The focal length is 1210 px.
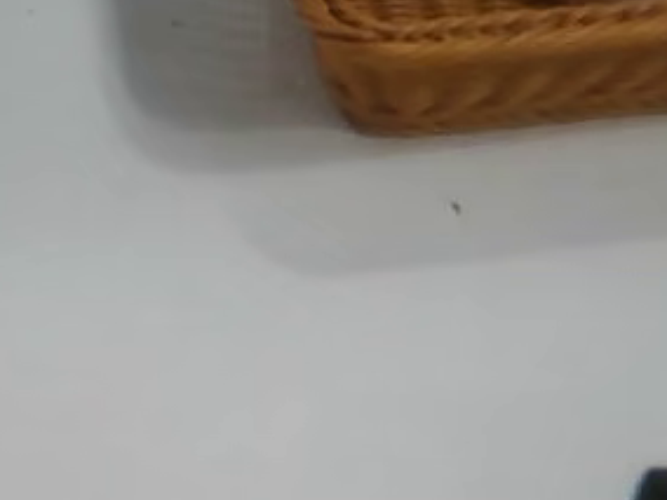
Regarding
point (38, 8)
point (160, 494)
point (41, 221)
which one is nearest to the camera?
point (160, 494)

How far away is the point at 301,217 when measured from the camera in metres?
0.417

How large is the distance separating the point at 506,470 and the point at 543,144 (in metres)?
0.134

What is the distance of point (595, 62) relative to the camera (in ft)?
1.333

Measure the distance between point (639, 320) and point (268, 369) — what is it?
12.3cm

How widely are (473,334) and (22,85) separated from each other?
0.620ft

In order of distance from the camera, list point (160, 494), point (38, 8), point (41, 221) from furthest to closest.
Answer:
point (38, 8) → point (41, 221) → point (160, 494)

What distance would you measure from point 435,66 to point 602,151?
9.4cm

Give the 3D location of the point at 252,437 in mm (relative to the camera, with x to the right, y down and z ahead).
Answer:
(-24, 57, 364)

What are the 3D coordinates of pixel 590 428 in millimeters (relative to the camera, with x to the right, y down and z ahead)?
(78, 55, 378)

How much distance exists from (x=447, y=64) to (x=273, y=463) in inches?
5.27

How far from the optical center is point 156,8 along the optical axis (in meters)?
0.476

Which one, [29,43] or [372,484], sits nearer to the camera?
[372,484]

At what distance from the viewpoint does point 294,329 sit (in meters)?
0.390

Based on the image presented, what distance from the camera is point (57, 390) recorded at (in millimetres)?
368

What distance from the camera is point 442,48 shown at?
37.3cm

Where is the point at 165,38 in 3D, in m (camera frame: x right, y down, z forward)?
(-0.065, -0.082, 0.466)

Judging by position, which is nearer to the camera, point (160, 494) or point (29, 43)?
point (160, 494)

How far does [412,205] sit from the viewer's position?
16.74 inches

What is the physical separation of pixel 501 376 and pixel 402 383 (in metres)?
0.031

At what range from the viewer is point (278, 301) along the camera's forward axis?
1.297 ft

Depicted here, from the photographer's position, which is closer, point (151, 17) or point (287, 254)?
point (287, 254)

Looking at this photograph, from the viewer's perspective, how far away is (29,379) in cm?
36.9
